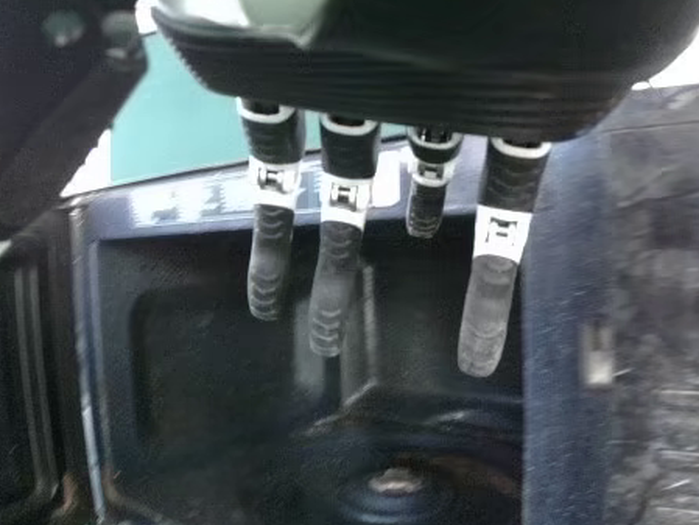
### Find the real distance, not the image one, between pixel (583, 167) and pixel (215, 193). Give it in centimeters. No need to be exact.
~21 centimeters

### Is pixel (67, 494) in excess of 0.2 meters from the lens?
yes

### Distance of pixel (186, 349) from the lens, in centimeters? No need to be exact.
~46 centimeters

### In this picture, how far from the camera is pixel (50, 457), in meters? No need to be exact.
~0.36 meters

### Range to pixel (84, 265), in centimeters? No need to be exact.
~40 centimeters

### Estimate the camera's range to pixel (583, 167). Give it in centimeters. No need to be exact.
~19 centimeters

